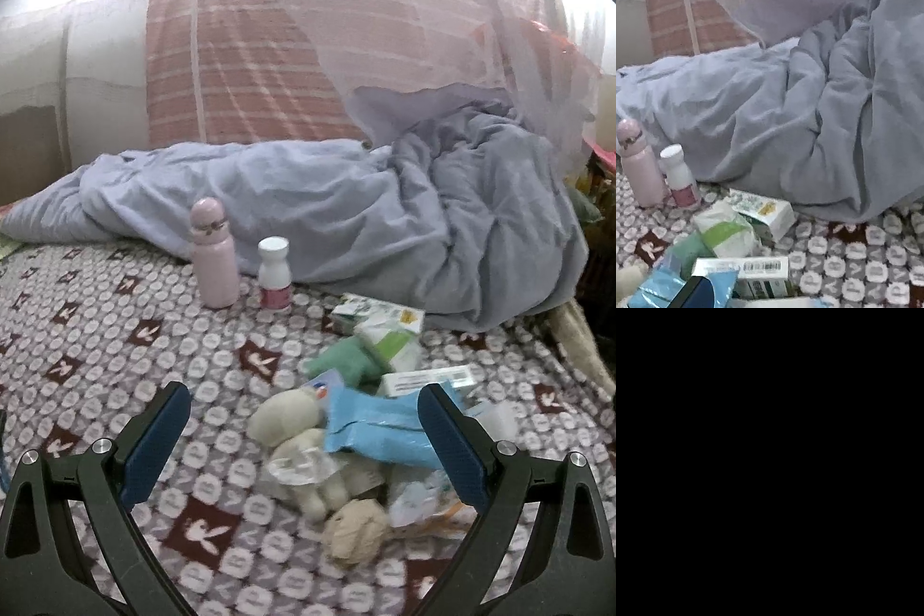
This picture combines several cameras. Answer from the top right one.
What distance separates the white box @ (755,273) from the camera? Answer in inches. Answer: around 11.1 in
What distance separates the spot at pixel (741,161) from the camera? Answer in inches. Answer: around 17.6 in
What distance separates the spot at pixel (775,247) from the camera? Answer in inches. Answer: around 14.9 in
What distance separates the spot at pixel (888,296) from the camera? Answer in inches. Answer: around 10.4 in
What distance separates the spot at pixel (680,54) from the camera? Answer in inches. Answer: around 63.4 in
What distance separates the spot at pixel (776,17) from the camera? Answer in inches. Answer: around 20.4 in
